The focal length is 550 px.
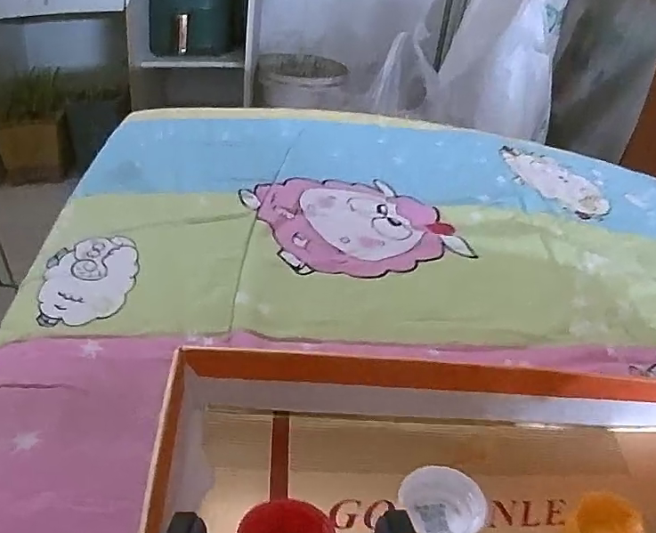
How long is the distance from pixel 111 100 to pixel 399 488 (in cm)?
160.2

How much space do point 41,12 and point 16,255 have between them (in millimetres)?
680

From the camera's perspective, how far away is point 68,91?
5.088 feet

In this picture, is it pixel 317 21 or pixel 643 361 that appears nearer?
pixel 643 361

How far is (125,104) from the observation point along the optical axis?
1518mm

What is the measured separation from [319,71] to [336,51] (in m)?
0.162

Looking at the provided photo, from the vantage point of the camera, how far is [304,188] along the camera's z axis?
0.348 metres

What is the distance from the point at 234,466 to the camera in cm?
18.0

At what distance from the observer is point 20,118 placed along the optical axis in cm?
147.9

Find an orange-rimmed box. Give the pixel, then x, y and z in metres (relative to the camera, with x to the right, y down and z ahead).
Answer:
(480,375), at (0.056, 0.039, 0.193)

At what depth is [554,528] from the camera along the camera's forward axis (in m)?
0.170

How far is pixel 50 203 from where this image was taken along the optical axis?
1484 millimetres

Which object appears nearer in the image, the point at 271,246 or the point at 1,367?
the point at 1,367

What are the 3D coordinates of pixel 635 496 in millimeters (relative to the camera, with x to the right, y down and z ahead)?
(130, 87, 185)

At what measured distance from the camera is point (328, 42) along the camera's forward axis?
1.802 metres

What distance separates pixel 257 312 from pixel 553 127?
1.430m

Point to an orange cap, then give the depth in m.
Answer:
(603, 528), 0.163 m

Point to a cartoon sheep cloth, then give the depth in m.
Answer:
(364, 226), 0.319 m

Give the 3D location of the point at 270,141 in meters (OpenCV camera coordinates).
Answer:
(-0.042, -0.094, 0.402)

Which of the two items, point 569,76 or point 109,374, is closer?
point 109,374

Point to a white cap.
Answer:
[442,499]
